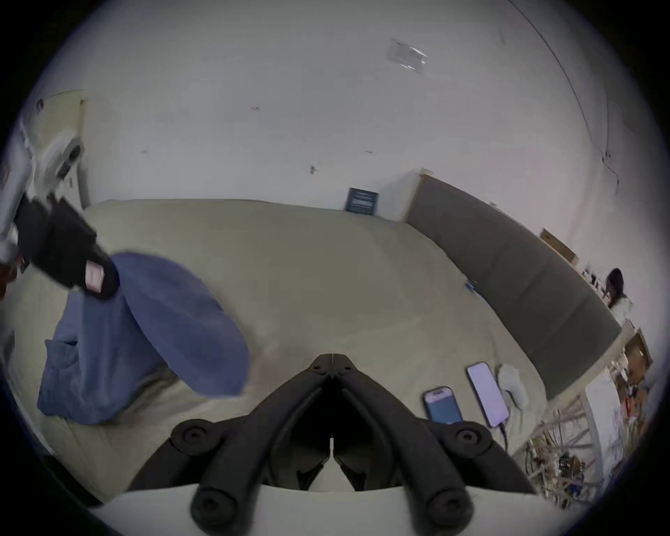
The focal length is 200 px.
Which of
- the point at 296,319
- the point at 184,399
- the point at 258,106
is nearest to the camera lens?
the point at 184,399

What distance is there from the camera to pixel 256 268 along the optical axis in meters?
0.48

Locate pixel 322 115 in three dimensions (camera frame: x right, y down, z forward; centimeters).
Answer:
(-6.0, -74.4, 77.9)

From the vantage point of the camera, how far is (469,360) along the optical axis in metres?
0.37

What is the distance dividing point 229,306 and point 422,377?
0.41m

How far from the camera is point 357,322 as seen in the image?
41.3 centimetres

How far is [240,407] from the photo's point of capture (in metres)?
0.22

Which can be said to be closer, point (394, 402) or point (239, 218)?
point (394, 402)

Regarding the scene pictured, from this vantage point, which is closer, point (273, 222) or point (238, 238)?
point (238, 238)

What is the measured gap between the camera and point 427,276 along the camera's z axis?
0.61m

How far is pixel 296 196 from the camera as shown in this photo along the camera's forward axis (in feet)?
3.32

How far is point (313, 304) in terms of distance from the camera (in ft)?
1.41

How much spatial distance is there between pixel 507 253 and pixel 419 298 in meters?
0.36

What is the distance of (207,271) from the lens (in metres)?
0.42

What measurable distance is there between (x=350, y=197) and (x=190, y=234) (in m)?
0.83

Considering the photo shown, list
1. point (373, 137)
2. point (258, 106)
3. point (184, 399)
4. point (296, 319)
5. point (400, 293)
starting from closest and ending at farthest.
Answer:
point (184, 399), point (296, 319), point (400, 293), point (258, 106), point (373, 137)

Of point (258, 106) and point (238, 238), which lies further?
point (258, 106)

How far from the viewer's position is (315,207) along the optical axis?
1.07m

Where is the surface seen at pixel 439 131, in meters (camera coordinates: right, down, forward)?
(0.609, -0.800, 0.878)

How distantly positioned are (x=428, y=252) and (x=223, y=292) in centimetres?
72.3

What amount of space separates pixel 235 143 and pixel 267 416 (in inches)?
42.88

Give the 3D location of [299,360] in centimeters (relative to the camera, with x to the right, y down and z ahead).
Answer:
(-6.2, 15.9, 31.6)

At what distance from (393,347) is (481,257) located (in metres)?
0.51
